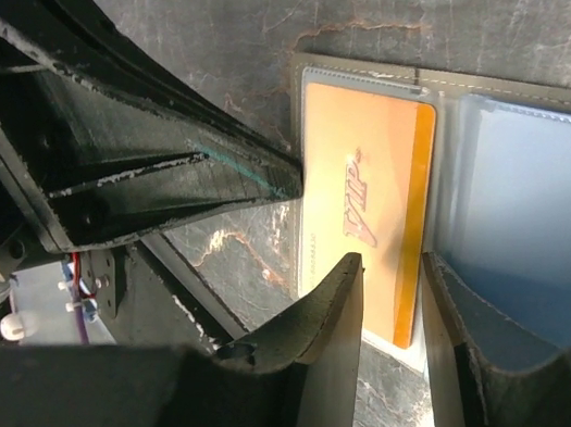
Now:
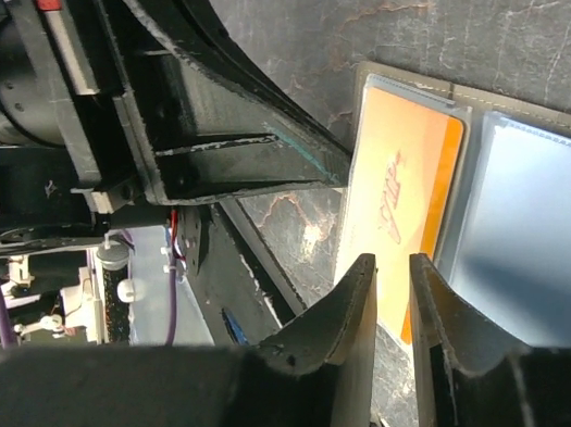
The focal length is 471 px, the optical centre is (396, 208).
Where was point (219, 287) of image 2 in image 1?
[147, 330]
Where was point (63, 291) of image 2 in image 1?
out of view
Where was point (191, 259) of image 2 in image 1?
[105, 298]
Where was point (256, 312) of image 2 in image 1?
hidden
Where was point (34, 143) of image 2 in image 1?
out of view
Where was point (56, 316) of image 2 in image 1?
out of view
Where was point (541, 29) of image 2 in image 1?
out of view
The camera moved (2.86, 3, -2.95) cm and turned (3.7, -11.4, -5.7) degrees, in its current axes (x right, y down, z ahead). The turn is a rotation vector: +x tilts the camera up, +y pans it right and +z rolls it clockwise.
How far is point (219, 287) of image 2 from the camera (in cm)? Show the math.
Same point in image 1: (147, 330)
Lens distortion: small
Corrected for the turn = (147, 330) rotated by (-3.7, 11.4, 5.7) degrees = (242, 332)
Shift in y = 332 - 287 = 45 px
Pixels from centre = 332 - 208 = 124 px
Depth = (focal length × move down - pixels from centre × move ahead) / shift = (471 × 3 - 124 × (-2.95)) / 45 = (1413 - (-365.8)) / 45 = 1778.8 / 45 = 39.5 cm
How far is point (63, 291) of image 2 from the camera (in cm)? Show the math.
Same point in image 1: out of view, so can't triangulate
Depth by eye ≈ 125.4 cm
